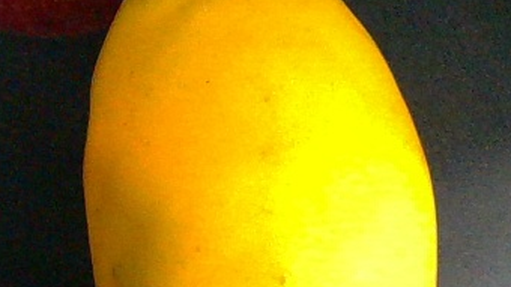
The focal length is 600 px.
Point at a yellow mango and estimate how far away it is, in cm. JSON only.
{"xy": [259, 202], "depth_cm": 7.2}
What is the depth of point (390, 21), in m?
0.17
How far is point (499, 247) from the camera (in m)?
0.16
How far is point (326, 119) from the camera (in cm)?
7.5
